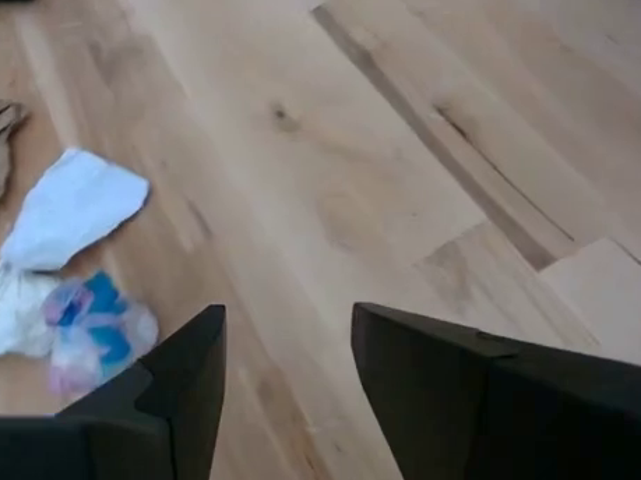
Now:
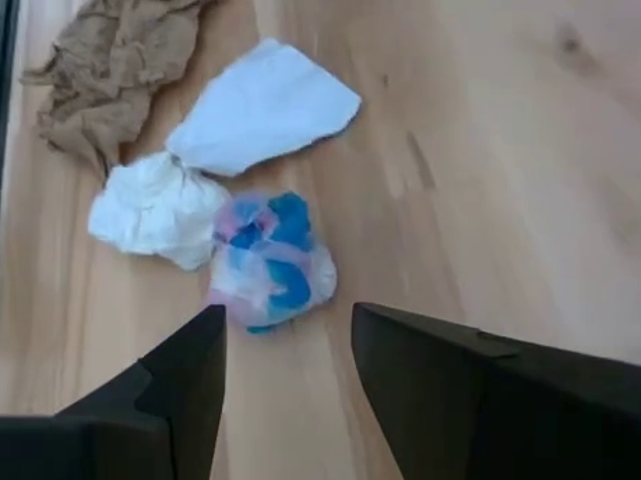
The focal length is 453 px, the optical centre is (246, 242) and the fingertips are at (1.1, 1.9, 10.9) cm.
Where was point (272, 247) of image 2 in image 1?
[88, 318]
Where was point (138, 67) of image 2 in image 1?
out of view
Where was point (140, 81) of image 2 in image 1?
out of view
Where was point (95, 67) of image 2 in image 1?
out of view
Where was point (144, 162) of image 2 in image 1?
out of view
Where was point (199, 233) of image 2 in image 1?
[39, 323]
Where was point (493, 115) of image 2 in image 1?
[242, 173]
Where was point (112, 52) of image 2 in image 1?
out of view
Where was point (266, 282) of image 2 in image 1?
[92, 348]
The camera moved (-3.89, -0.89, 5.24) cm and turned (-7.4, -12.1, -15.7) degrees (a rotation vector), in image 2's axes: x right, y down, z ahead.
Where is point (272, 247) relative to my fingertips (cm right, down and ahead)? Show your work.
Match in image 1: (88, 318)
Lens distortion: small
Without the rotation = (88, 318) rotated by (7.4, 12.1, 15.7) degrees = (183, 227)
Shift in x = 183 - 272 = -89 px
Pixels from centre = 183 - 246 = -63 px
Depth = (focal length × move right - pixels from centre × move ahead) / shift = (453 × (-3.89) - (-63) × 5.24) / (-89) = (-1762.17 - (-330.12)) / (-89) = -1432.05 / (-89) = 16.1 cm
Right of the camera = (x - centre x) × depth / focal length = (272 - 246) × 16.1 / 453 = 0.9 cm
Down from the camera = (y - centre y) × depth / focal length = (247 - 242) × 16.1 / 453 = 0.2 cm
Offset = (right, down, depth) - fingertips = (0.9, 0.2, 16.1) - (1.1, 1.9, 10.9) = (-0.2, -1.7, 5.2) cm
Between the fingers? no
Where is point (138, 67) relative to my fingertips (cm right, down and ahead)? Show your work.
Match in image 1: out of view, so can't triangulate
Depth ≈ 26.1 cm
Right of the camera = (x - centre x) × depth / focal length = (138 - 246) × 26.1 / 453 = -6.2 cm
Down from the camera = (y - centre y) × depth / focal length = (67 - 242) × 26.1 / 453 = -10.1 cm
Offset = (right, down, depth) - fingertips = (-6.2, -10.1, 26.1) - (1.1, 1.9, 10.9) = (-7.3, -12.0, 15.2) cm
Between the fingers? no
